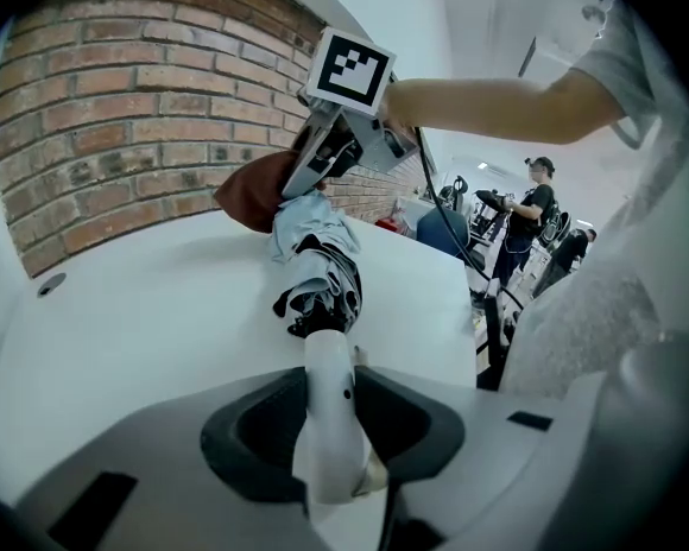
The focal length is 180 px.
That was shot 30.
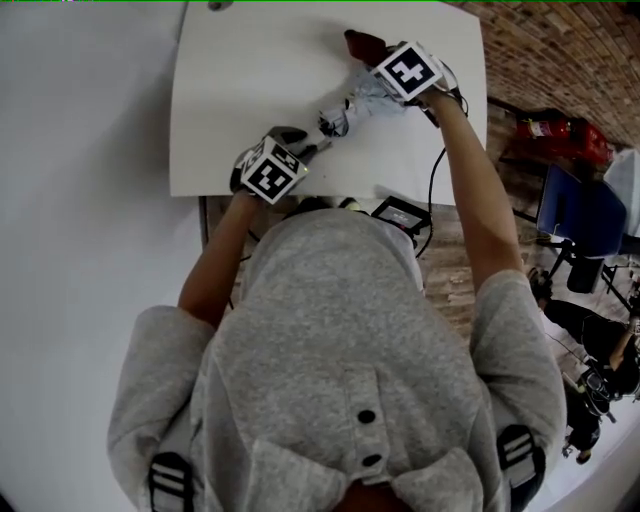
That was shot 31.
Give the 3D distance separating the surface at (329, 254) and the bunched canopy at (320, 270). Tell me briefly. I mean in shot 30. roughly 1.9 cm
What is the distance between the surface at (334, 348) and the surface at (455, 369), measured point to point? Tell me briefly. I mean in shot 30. They're about 13.2 cm apart.
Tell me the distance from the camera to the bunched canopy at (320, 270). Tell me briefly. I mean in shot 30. Estimated at 14.6 cm.
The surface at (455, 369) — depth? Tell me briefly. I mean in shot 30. Its depth is about 15.4 cm.
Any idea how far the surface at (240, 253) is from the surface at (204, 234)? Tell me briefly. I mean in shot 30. approx 12.2 cm
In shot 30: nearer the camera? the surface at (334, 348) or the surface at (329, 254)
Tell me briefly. The surface at (334, 348).
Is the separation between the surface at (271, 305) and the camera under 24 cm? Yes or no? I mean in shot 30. yes
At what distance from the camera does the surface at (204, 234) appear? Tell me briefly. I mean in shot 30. Maybe 29.1 cm.
